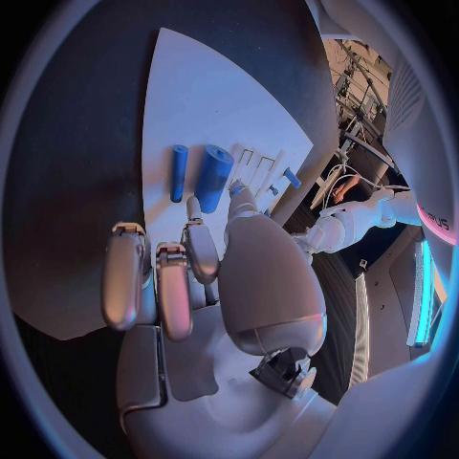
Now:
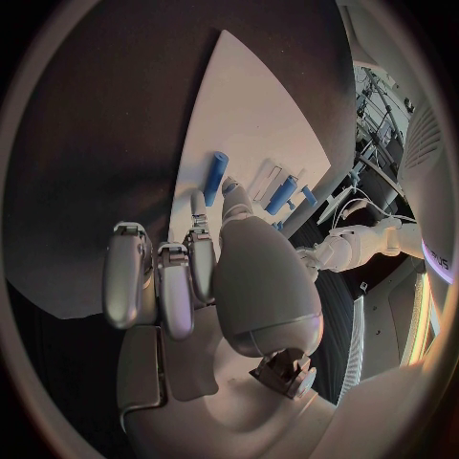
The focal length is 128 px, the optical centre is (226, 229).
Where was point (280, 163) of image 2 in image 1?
[252, 146]
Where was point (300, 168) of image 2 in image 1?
[278, 150]
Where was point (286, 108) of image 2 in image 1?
[246, 88]
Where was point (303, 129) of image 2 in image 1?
[272, 108]
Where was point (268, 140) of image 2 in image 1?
[232, 124]
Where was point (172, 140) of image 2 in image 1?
[131, 143]
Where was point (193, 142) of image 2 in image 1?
[150, 141]
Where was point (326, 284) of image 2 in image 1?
[325, 266]
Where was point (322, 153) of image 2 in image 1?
[301, 132]
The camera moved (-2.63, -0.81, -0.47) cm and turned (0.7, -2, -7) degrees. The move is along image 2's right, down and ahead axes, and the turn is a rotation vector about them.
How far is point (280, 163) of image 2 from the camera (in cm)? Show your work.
Match in image 1: (252, 146)
Lens distortion: too large to triangulate
Depth by eye ≈ 17.2 cm
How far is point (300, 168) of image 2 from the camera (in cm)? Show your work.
Match in image 1: (278, 150)
Lens distortion: too large to triangulate
Depth by eye ≈ 21.2 cm
